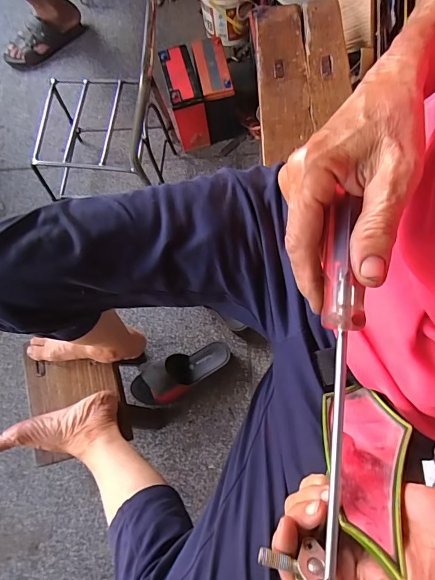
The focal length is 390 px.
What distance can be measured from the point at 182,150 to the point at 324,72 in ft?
1.666

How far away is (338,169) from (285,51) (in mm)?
533

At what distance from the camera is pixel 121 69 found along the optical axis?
1146 mm

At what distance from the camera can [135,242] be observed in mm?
366

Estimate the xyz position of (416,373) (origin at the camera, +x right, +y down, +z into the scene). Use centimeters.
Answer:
(15.5, 6.5, 30.6)

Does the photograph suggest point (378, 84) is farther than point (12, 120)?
No

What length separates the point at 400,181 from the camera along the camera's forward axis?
0.651 feet

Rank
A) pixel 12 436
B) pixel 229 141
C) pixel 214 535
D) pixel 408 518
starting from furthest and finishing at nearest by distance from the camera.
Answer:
pixel 229 141 > pixel 12 436 > pixel 214 535 > pixel 408 518

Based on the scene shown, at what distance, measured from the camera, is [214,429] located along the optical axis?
2.769 ft

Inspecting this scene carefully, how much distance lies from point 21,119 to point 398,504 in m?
1.243

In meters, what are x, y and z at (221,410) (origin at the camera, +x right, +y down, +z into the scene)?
(0.009, 0.261, 0.854)

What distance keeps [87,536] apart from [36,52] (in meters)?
1.252

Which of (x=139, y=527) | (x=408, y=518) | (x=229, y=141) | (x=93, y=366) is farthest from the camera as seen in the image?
(x=229, y=141)

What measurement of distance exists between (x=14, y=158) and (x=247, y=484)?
1.055 metres

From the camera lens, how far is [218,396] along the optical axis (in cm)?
86.6

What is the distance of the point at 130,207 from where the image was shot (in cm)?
37.3

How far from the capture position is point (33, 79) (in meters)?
1.138

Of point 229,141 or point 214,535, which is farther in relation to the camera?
point 229,141

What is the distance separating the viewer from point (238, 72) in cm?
110.9

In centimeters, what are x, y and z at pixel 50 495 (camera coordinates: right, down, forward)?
(-34.8, 42.9, 82.0)

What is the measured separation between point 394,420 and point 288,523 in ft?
0.403

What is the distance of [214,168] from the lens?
1.041m
